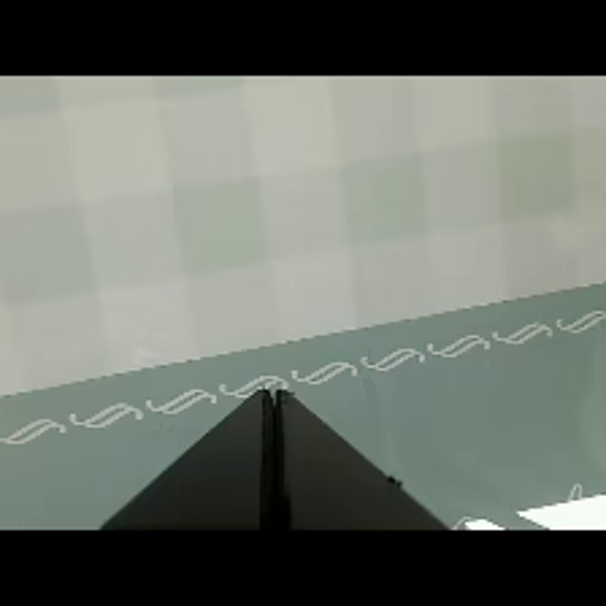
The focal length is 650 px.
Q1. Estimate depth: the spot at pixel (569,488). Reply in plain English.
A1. Seen from the camera, the spot at pixel (569,488) lies at a depth of 354 mm.

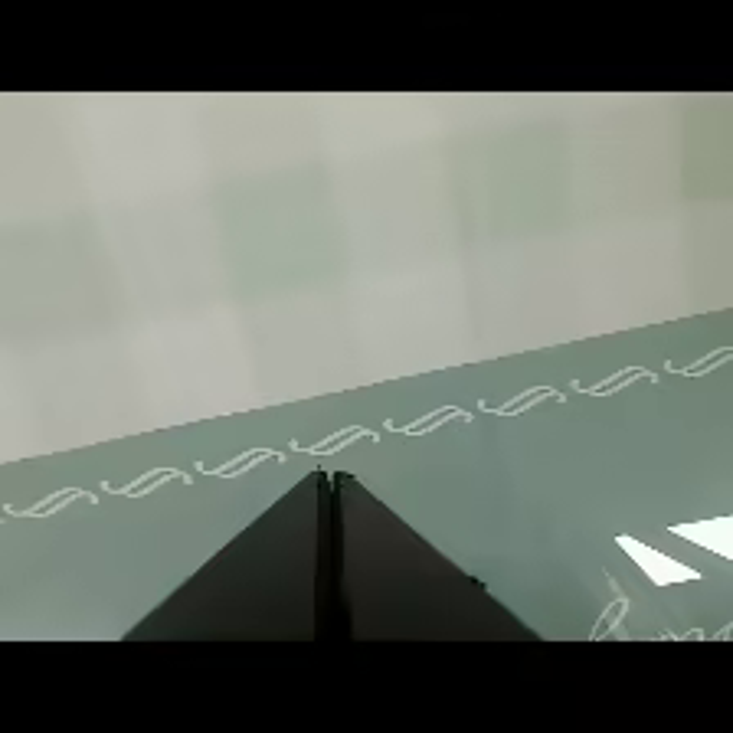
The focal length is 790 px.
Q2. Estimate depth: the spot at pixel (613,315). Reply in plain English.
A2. Seen from the camera, the spot at pixel (613,315) lies at a depth of 284 mm.

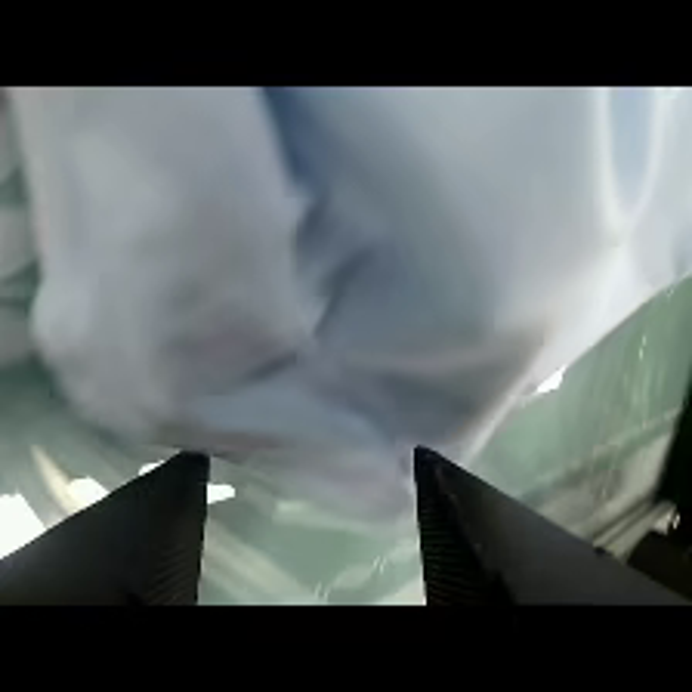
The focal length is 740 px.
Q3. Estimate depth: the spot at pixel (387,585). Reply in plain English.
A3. Seen from the camera, the spot at pixel (387,585) lies at a depth of 311 mm.

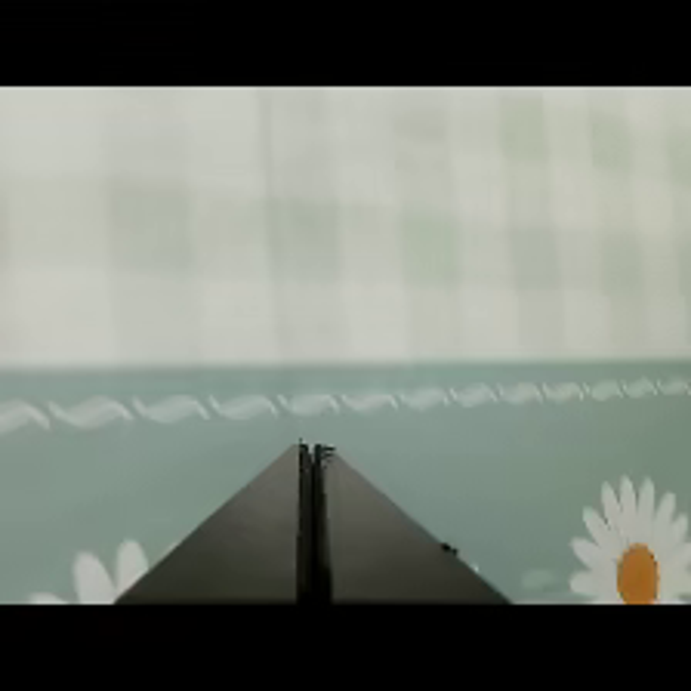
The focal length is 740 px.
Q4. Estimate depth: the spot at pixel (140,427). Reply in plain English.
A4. Seen from the camera, the spot at pixel (140,427) lies at a depth of 324 mm.

